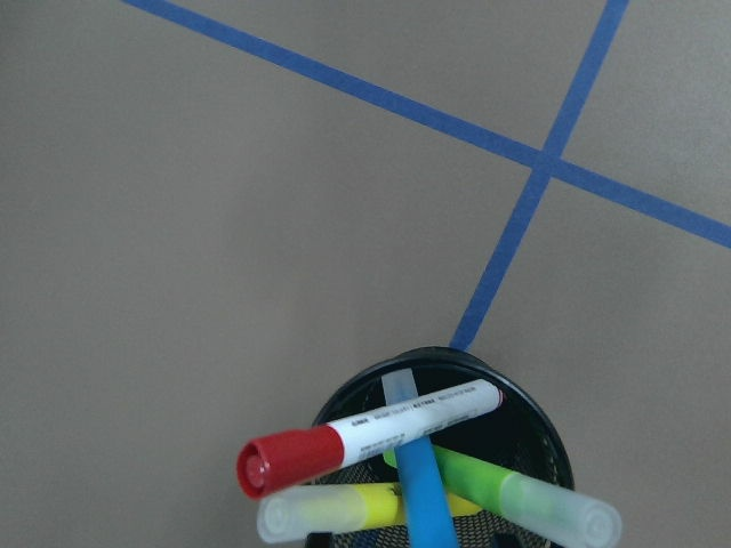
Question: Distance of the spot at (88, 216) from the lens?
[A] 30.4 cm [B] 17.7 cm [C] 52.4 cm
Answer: [A]

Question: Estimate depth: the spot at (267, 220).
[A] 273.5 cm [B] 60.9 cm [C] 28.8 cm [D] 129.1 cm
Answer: [C]

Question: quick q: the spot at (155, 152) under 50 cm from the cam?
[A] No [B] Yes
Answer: [B]

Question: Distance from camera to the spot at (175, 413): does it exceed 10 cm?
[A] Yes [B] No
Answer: [A]

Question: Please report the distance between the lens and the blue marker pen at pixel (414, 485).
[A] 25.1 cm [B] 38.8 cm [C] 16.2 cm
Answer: [C]

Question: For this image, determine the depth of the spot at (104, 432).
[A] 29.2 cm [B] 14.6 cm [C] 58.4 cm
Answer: [A]

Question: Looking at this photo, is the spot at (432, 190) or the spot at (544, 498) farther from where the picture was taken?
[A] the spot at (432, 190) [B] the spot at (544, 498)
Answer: [A]

